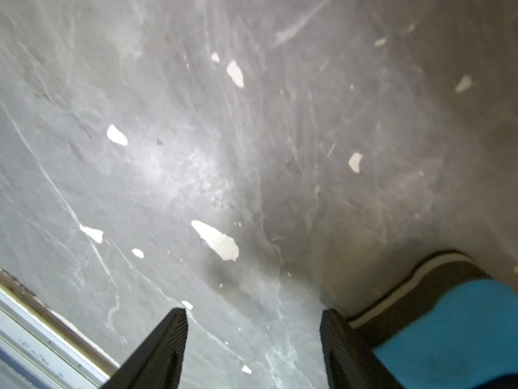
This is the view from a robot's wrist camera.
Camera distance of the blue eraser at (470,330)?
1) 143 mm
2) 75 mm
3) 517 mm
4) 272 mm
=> 2)
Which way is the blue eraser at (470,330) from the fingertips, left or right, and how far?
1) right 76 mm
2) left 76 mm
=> 1)
